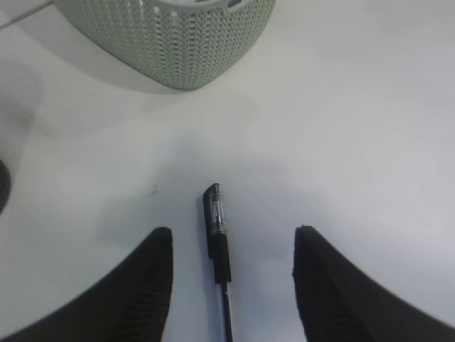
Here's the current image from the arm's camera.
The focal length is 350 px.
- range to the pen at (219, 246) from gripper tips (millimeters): 112
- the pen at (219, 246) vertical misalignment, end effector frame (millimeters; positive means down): 63
